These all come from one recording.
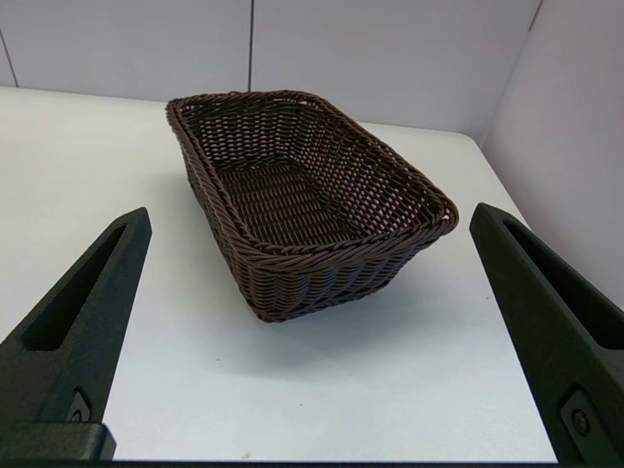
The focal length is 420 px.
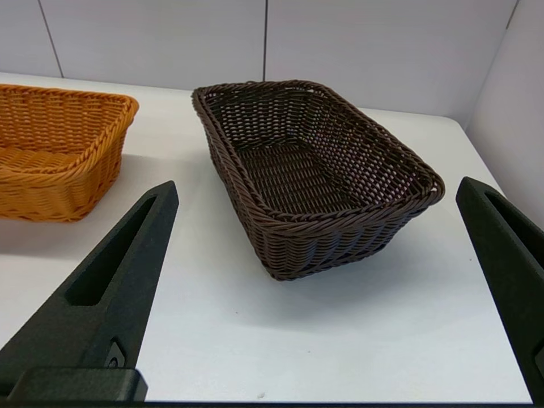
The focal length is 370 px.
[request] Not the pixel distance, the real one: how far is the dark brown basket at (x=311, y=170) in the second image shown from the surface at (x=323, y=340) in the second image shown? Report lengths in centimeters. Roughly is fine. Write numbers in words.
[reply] twenty-four centimetres
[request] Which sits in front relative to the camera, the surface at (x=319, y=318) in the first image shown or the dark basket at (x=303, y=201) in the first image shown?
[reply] the surface at (x=319, y=318) in the first image shown
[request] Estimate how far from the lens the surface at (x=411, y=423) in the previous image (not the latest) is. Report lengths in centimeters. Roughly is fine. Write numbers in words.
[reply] twenty-nine centimetres
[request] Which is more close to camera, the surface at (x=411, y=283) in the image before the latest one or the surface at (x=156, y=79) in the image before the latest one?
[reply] the surface at (x=411, y=283) in the image before the latest one
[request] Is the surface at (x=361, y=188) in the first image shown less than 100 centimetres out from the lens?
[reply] yes
